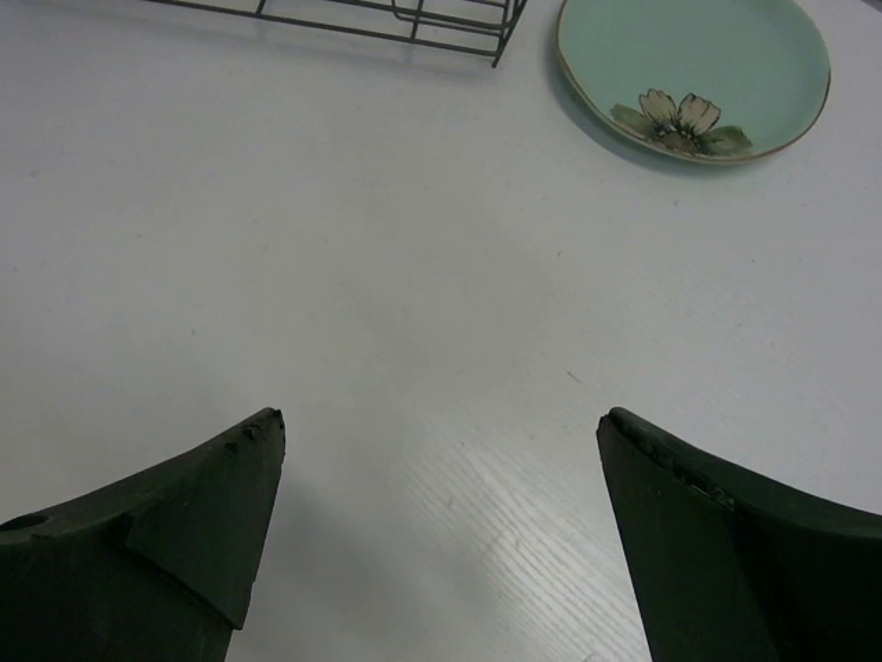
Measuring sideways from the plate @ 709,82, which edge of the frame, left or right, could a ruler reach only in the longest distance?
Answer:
left
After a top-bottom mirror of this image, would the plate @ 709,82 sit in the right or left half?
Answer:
right
